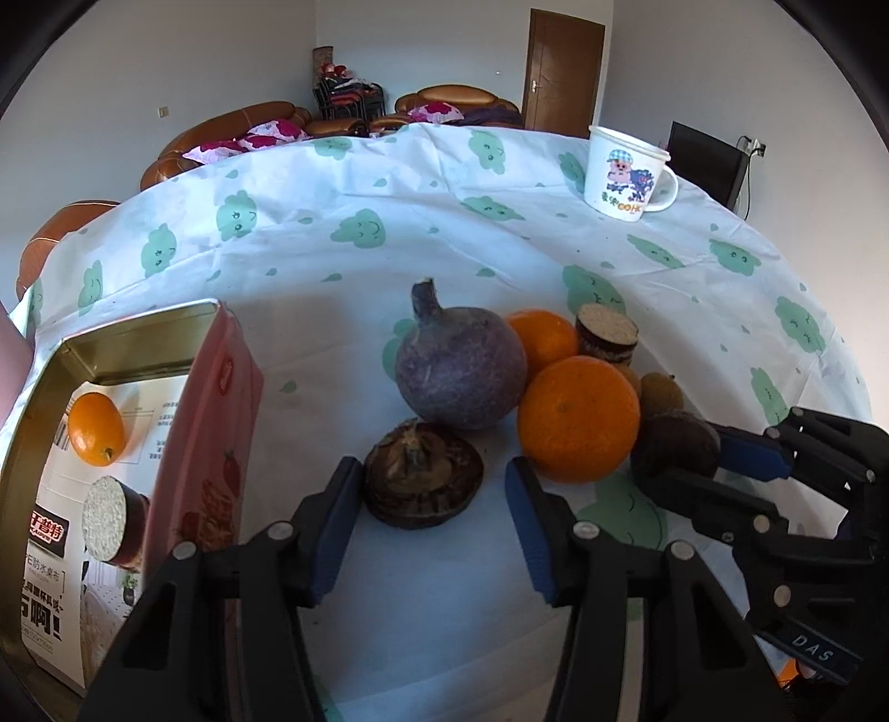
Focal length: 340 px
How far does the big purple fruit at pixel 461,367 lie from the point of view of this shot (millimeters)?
110 millimeters, roughly.

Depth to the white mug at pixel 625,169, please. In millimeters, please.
About 261 millimeters.

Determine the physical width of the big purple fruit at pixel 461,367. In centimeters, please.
4.6 centimeters wide.

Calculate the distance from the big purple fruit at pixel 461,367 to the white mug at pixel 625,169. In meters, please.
Just about 0.323 meters.

